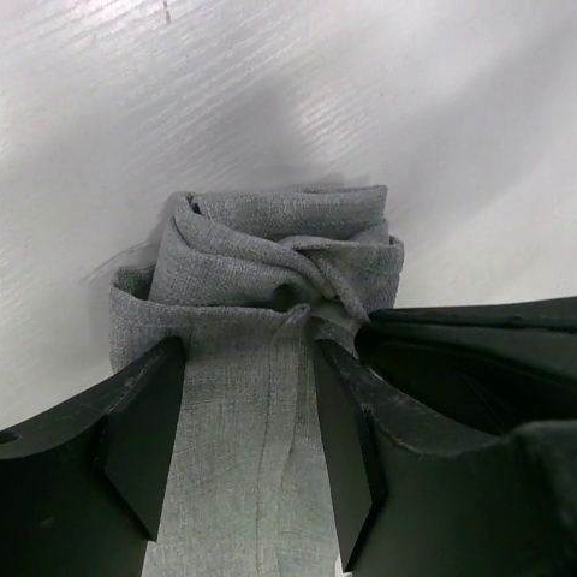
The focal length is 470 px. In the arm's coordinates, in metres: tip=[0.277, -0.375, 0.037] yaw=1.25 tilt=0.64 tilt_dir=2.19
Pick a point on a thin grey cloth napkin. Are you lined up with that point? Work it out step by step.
Thin grey cloth napkin: at (259, 273)
Going straight down, the gripper lands at: (246, 343)
Gap right in the image ≈ 0.002 m
Gap up in the image ≈ 0.025 m
Image right, in the arm's axes = (cos(yaw), sin(yaw)) = (cos(1.25), sin(1.25)) = (0.315, 0.949)
Image up, in the arm's axes = (-sin(yaw), cos(yaw)) = (-0.949, 0.315)
Move = gap right × image right + gap up × image up = 0.002 × (0.315, 0.949) + 0.025 × (-0.949, 0.315) = (-0.023, 0.010) m
Target = tip + move = (0.277, -0.375) + (-0.023, 0.010) = (0.254, -0.365) m
Length of the move = √((-0.023)² + 0.010²) = 0.025 m
Lined up (within 0.02 m)? 0.025 ≥ 0.02, so no
